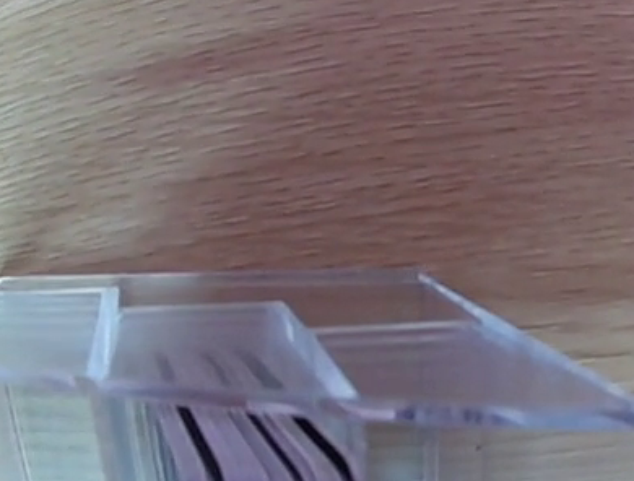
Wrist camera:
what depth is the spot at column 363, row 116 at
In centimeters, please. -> It's roughly 12.3 cm from the lens.
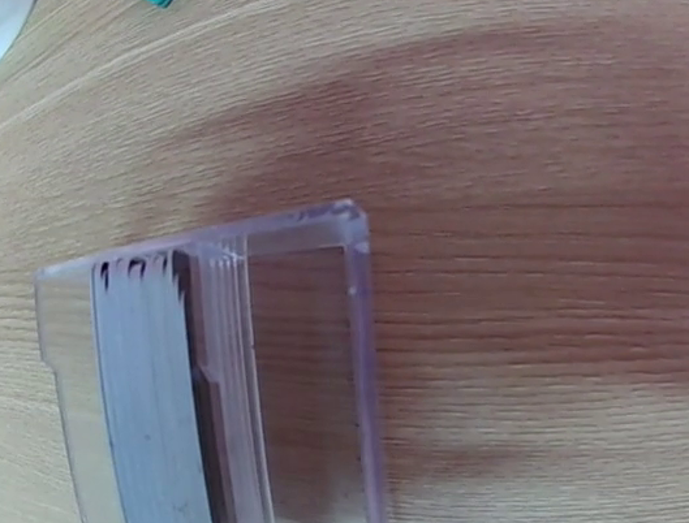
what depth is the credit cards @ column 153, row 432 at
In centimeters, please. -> It's roughly 9.0 cm from the lens.
